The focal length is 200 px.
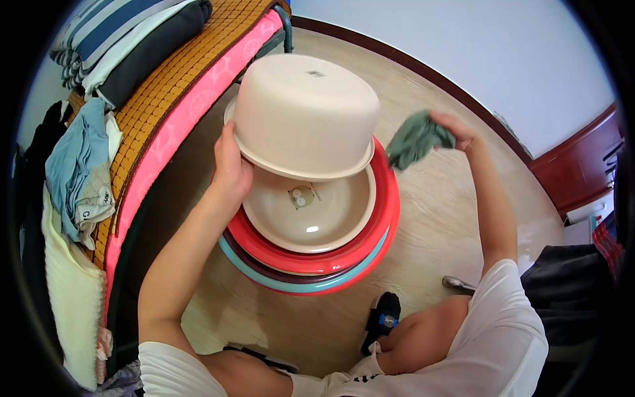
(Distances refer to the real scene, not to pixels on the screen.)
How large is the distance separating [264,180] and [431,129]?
472 mm

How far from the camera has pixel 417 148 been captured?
0.407m

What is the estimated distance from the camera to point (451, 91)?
1.025 meters

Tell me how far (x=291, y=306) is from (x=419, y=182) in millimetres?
723

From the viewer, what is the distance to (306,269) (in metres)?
0.385

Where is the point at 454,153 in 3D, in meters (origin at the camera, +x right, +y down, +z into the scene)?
(0.713, -0.237, 0.901)

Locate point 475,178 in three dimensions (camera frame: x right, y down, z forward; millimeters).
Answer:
(342, -43, 353)

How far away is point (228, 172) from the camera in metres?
0.279

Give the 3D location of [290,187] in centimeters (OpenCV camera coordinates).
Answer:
(-9.2, -3.1, 59.9)

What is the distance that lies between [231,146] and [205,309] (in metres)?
0.662

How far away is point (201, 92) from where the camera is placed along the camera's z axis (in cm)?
29.5

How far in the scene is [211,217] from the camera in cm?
26.1

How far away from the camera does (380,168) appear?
0.497 m

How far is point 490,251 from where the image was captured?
0.937ft

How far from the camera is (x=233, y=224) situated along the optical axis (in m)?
0.412
